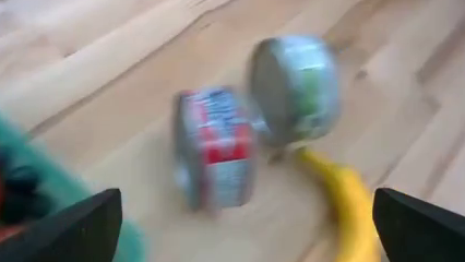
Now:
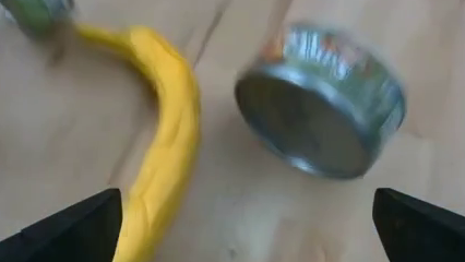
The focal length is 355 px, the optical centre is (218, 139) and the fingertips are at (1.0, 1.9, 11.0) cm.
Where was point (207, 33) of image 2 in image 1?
[380, 181]
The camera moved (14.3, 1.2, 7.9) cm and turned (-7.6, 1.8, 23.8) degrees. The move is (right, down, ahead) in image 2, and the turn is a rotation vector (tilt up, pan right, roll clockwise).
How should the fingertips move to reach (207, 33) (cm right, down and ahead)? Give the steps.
Same point in image 1: (380, 181)
Lens distortion: small
Without the rotation = (380, 181) rotated by (7.6, -1.8, -23.8) degrees = (361, 69)
Disparity in x = 361 - 207 = 154 px
Pixels from centre = 361 - 218 = 143 px
Depth = (focal length * move right - pixels from centre * move ahead) / disparity = (355 * 14.3 - 143 * 7.9) / 154 = (5076.5 - 1129.7) / 154 = 3946.8 / 154 = 25.6 cm
Right of the camera = (x - centre x) * depth / focal length = (207 - 218) * 25.6 / 355 = -0.8 cm
Down from the camera = (y - centre y) * depth / focal length = (33 - 139) * 25.6 / 355 = -7.6 cm
Offset = (right, down, depth) - fingertips = (-0.8, -7.6, 25.6) - (1.0, 1.9, 11.0) = (-1.8, -9.5, 14.6) cm
Between the fingers? no
